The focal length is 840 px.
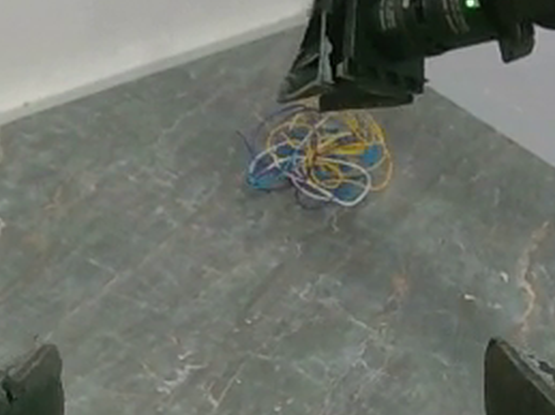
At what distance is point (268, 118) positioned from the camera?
80.7 cm

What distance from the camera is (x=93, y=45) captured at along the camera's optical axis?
799 mm

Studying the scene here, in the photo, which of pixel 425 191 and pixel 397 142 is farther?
pixel 397 142

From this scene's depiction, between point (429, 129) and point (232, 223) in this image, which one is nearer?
point (232, 223)

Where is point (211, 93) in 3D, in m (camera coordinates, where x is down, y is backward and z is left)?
(-0.110, -0.822, 0.064)

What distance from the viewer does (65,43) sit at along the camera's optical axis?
0.773m

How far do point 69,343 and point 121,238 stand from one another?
0.111 metres

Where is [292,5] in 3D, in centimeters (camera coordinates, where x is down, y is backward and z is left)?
(-23.3, -98.8, -1.7)

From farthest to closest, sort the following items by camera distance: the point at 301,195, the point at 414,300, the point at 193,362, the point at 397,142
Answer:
the point at 397,142 > the point at 301,195 > the point at 414,300 > the point at 193,362

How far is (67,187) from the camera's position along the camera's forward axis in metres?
0.680

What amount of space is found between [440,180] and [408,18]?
243 millimetres

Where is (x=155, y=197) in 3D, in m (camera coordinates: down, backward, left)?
(-0.007, -0.690, 0.100)

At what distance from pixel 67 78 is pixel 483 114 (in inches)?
17.01

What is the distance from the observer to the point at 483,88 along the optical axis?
906 millimetres

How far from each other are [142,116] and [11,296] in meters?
0.246

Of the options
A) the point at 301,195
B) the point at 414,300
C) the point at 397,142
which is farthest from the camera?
the point at 397,142

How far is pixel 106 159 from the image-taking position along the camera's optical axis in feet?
2.347

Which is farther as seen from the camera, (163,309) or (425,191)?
(425,191)

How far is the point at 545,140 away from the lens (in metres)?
0.879

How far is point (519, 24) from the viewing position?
502 mm

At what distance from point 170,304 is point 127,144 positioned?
0.191m

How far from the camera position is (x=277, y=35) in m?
0.934

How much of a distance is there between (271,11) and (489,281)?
1.418 ft
